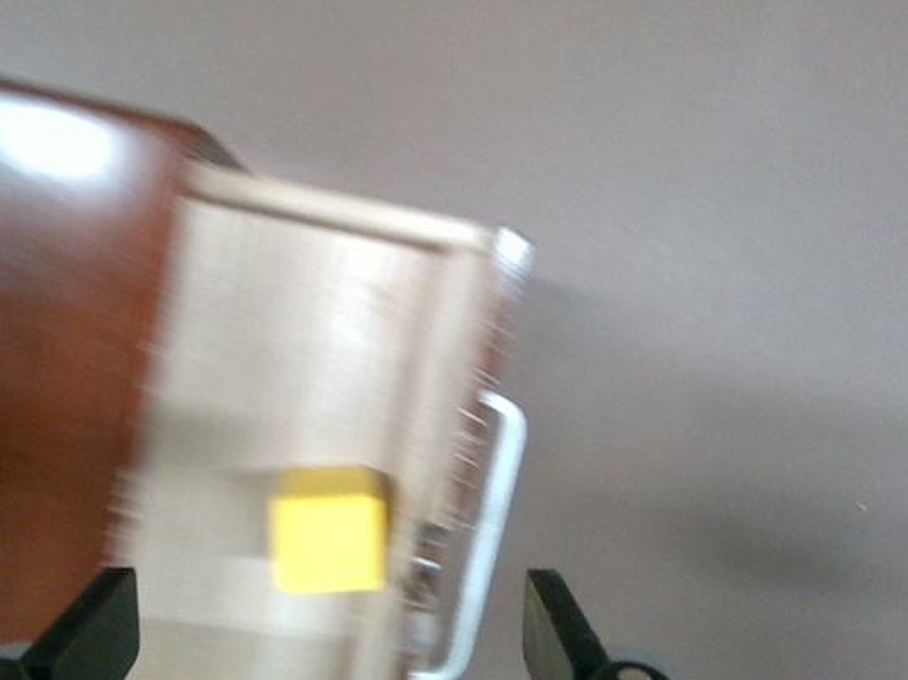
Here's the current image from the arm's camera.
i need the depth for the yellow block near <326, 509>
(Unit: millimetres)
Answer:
301 mm.
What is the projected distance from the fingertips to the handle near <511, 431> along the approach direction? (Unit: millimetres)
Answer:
329 mm.
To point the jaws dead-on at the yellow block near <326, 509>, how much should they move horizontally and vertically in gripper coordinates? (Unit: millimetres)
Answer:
Left by 11 mm, down by 21 mm.
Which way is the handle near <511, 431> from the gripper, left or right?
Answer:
Right.
